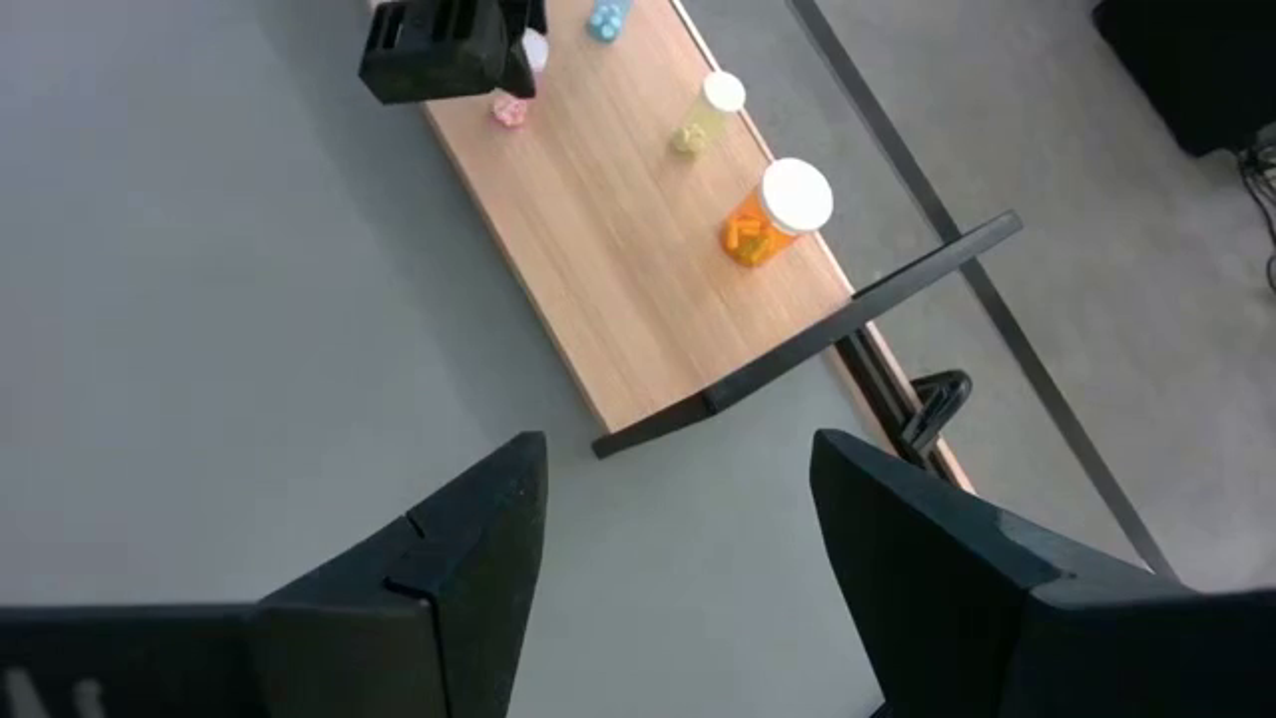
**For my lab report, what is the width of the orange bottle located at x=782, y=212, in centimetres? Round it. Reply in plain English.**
The orange bottle located at x=782, y=212 has a width of 4cm.

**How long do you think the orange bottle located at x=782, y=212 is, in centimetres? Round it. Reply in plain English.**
At full length, the orange bottle located at x=782, y=212 measures close to 7cm.

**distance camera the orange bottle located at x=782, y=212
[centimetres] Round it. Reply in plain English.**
Relative to the camera, the orange bottle located at x=782, y=212 sits at a depth of 36cm.

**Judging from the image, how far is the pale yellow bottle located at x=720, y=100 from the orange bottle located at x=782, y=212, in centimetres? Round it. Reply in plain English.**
Between the pale yellow bottle located at x=720, y=100 and the orange bottle located at x=782, y=212, the distance is 8cm.

